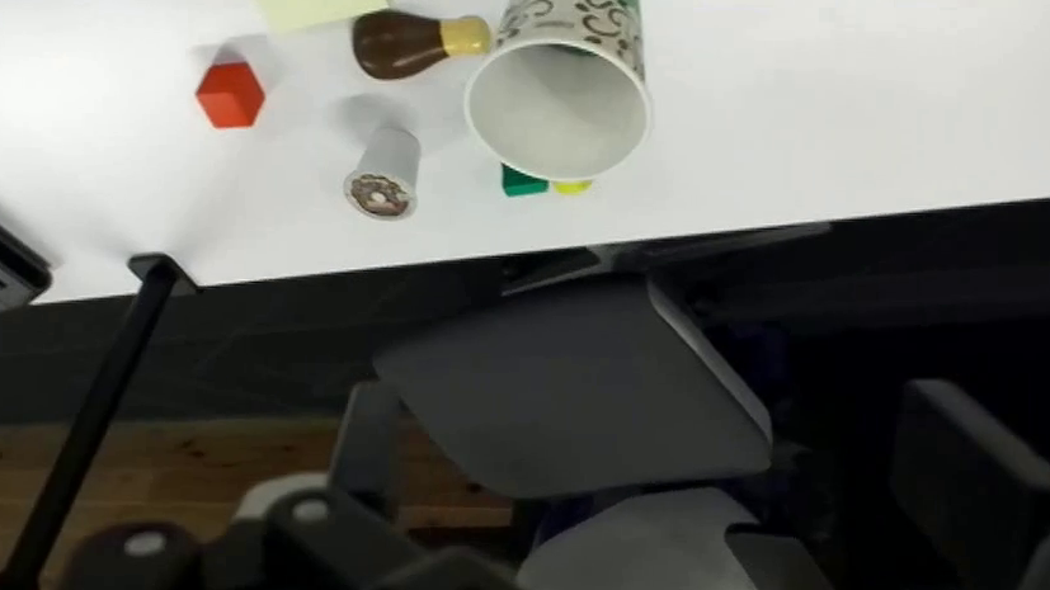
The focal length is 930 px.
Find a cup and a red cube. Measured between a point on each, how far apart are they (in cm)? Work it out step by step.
Cup: pixel (556, 99), depth ≈ 47.9 cm
Red cube: pixel (230, 89), depth ≈ 58.6 cm
Offset in the image plane ≈ 19.8 cm
Depth offset = 58.6 - 47.9 = 10.7 cm
Straight-line distance = √(offset in the image plane² + depth offset²) = √(19.8² + 10.7²) = 22.5 cm
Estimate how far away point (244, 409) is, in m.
2.462
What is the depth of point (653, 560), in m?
1.197
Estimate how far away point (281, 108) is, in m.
0.637
